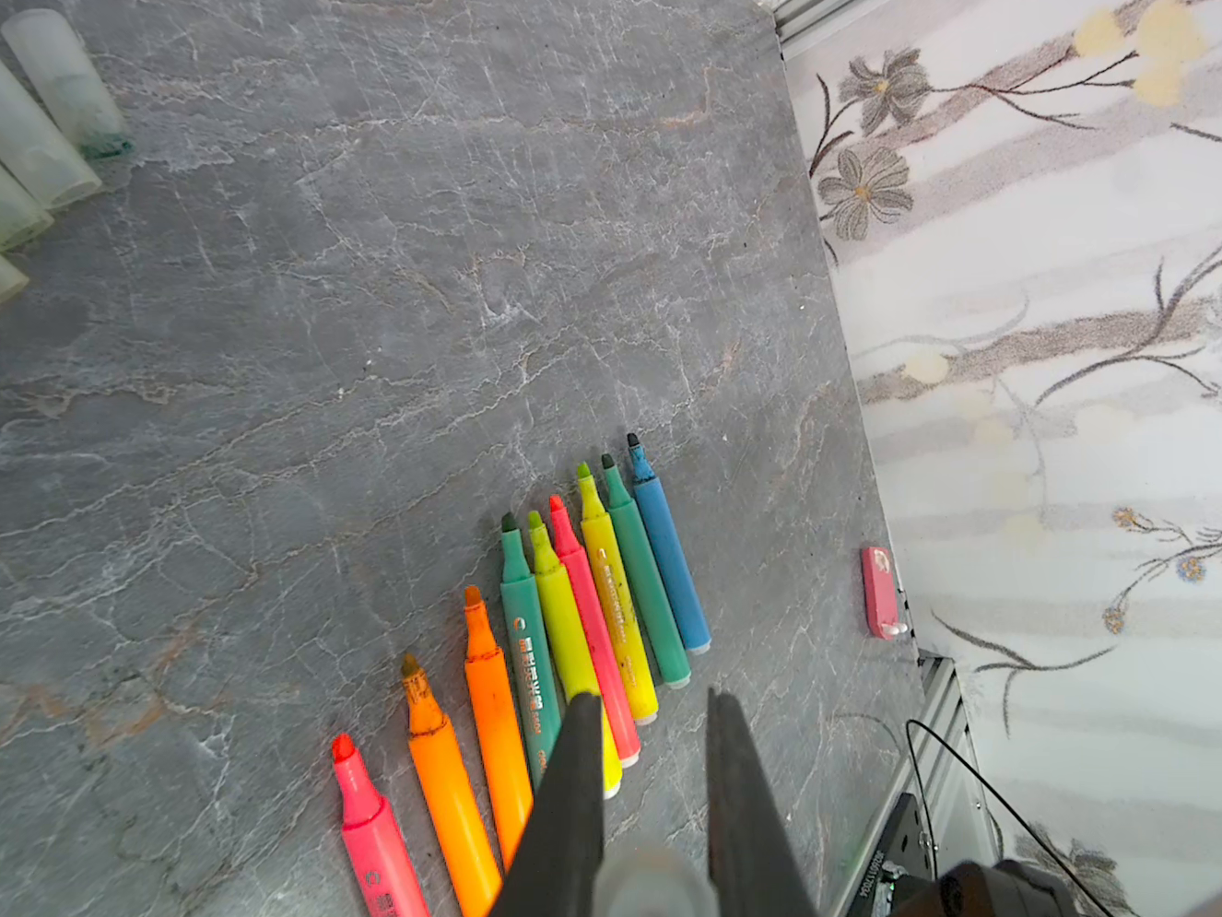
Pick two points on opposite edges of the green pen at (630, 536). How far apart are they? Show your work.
Actual size ~ 12.0 cm
Edge pixels: (603, 454), (680, 687)
Apparent size = sqrt((680 - 603)**2 + (687 - 454)**2) = 245 px
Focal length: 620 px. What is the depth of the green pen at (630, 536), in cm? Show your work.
Distance = focal length * actual size / apparent size = 620 * 12.0 / 245 = 30.4 cm
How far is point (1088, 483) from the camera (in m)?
0.62
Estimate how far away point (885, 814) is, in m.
0.51
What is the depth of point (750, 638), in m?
0.41
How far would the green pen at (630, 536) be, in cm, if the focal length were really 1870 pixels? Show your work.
Distance = focal length * actual size / apparent size = 1870 * 12.0 / 245 = 91.6 cm
